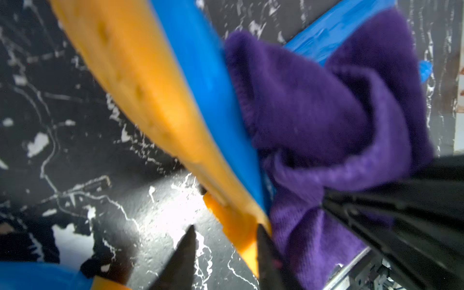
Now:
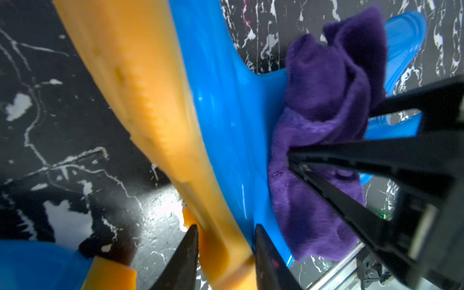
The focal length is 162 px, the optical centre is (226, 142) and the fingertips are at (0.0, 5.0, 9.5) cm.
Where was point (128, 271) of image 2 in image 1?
[125, 288]
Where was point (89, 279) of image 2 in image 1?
out of view
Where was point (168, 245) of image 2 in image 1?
[163, 264]
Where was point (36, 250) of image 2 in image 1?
[42, 270]
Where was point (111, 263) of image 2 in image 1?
[109, 282]
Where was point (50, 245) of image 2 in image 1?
[54, 266]
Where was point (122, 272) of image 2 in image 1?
[120, 288]
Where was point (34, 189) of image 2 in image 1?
[45, 215]
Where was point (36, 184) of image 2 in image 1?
[47, 210]
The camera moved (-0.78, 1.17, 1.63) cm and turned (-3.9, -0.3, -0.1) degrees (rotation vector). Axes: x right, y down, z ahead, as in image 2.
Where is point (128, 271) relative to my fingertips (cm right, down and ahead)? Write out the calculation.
Match in image 1: (125, 288)
Lens distortion: small
With the camera's turn undone = (125, 288) rotated by (3.9, 0.3, 0.1) degrees = (132, 269)
Shift in x = 132 − 128 = 4 px, too small to triangulate
Estimated depth ≈ 10.7 cm
Right of the camera ≈ -6.5 cm
Down from the camera ≈ 8.0 cm
From the fingertips = (right, down, depth) − fingertips = (-6.5, 8.0, 10.7) − (0.0, 5.0, 9.5) = (-6.5, 3.0, 1.2) cm
Would the fingertips close on that exact spot? no
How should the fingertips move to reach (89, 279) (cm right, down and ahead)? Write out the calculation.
Match in image 1: out of view, so can't triangulate
Estimated depth ≈ 8.5 cm
Right of the camera ≈ -7.2 cm
Down from the camera ≈ 6.8 cm
From the fingertips = (right, down, depth) − fingertips = (-7.2, 6.8, 8.5) − (0.0, 5.0, 9.5) = (-7.2, 1.8, -1.0) cm
Would the fingertips close on that exact spot? no
